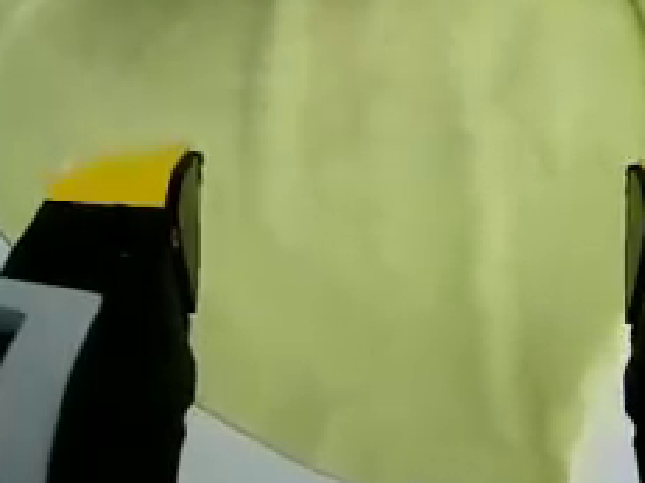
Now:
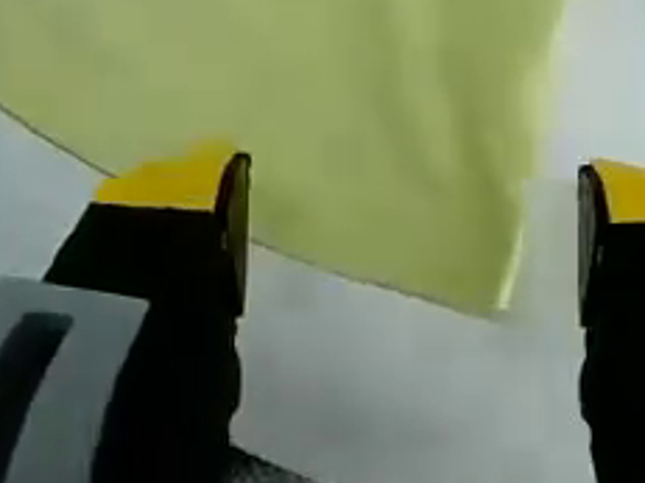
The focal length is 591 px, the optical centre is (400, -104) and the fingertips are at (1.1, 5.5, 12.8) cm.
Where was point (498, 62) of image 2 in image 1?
[568, 354]
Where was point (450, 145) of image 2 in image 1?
[517, 418]
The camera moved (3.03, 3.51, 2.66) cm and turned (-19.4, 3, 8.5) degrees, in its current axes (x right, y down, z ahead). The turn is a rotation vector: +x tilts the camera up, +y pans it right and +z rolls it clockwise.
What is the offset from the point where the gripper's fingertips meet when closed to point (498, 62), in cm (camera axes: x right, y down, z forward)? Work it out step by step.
Same point in image 1: (568, 354)
Lens distortion: too large to triangulate
Estimated depth ~ 13.9 cm
Right of the camera ~ 2.4 cm
Down from the camera ~ 4.1 cm
Offset = (right, down, depth) - fingertips = (2.4, 4.1, 13.9) - (1.1, 5.5, 12.8) = (1.3, -1.4, 1.1) cm
Would the fingertips close on that exact spot? maybe
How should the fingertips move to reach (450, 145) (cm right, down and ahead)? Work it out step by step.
Same point in image 1: (517, 418)
Lens distortion: too large to triangulate
Estimated depth ~ 12.9 cm
Right of the camera ~ 1.2 cm
Down from the camera ~ 5.8 cm
Offset = (right, down, depth) - fingertips = (1.2, 5.8, 12.9) - (1.1, 5.5, 12.8) = (0.1, 0.3, 0.1) cm
Would the fingertips close on that exact spot? yes
